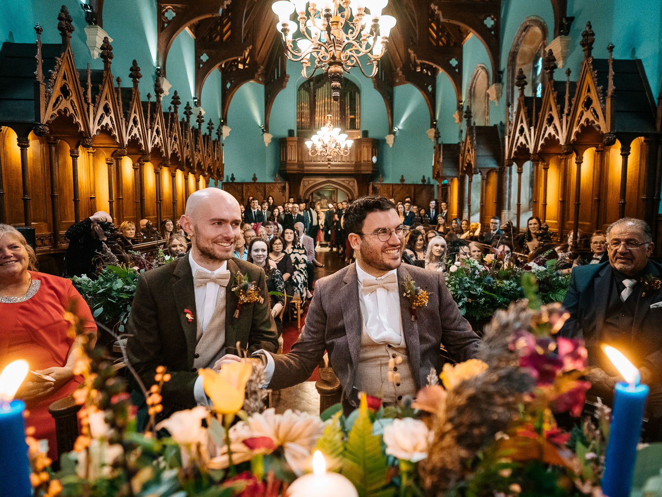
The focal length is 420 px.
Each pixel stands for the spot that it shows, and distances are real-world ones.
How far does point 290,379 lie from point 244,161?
54.9ft

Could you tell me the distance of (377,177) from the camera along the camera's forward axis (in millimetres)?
18421

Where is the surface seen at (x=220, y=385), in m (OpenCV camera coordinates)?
(-0.17, 0.21, 0.64)

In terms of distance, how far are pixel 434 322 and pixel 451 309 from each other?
11 cm

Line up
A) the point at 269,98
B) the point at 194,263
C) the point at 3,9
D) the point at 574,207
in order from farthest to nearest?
1. the point at 269,98
2. the point at 574,207
3. the point at 3,9
4. the point at 194,263

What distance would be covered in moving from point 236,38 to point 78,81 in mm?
8018

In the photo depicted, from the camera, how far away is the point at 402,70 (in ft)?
49.5

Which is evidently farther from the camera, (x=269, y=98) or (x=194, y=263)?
(x=269, y=98)

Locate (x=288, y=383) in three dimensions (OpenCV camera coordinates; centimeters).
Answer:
(-18, 55, 171)

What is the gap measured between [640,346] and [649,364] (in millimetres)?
105

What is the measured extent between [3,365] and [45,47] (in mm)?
5075

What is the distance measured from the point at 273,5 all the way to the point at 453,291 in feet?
16.3

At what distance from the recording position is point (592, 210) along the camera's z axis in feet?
21.6

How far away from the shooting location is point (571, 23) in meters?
7.17

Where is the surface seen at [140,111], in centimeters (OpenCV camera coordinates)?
(-340, -243, 736)

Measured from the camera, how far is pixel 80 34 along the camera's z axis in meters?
7.09

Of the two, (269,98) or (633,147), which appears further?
(269,98)

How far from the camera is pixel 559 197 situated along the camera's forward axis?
763cm

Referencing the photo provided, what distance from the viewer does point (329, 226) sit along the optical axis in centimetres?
1480

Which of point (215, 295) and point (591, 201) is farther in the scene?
point (591, 201)

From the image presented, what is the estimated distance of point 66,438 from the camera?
1555 mm

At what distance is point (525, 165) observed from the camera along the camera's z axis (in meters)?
9.85

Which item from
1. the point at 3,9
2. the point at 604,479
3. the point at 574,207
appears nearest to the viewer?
the point at 604,479
